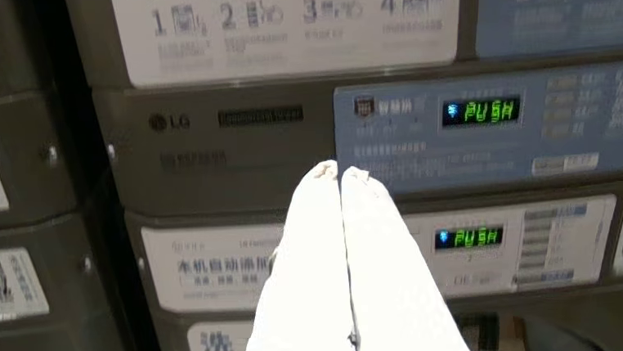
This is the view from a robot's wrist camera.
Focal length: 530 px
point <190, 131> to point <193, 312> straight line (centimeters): 21.4
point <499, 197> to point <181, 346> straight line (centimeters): 38.9
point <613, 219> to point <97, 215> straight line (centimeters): 55.1
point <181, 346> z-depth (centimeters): 60.7
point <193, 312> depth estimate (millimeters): 585
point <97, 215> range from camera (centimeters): 58.2
